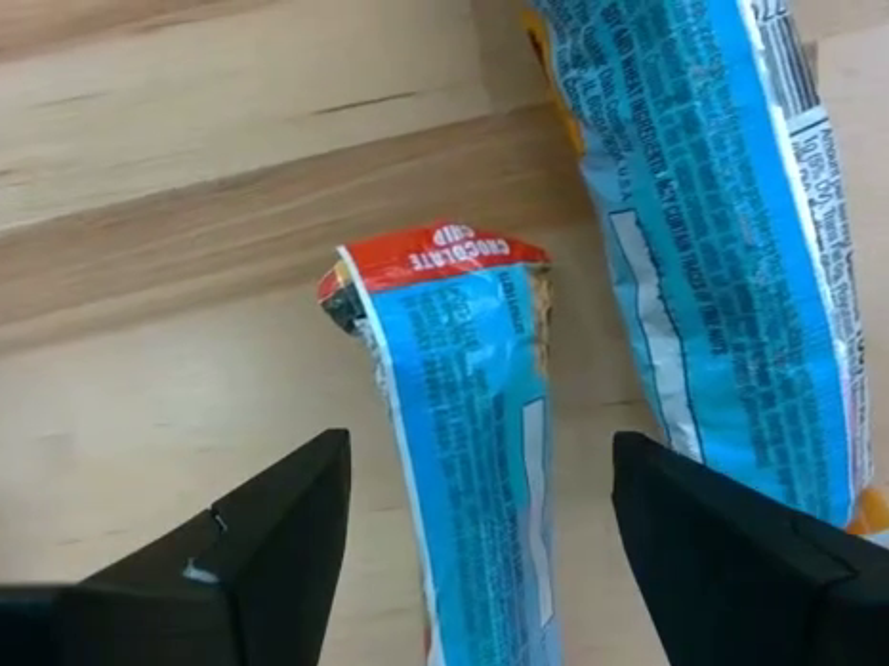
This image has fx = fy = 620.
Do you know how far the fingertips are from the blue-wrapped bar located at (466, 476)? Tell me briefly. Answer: Roughly 2 cm.
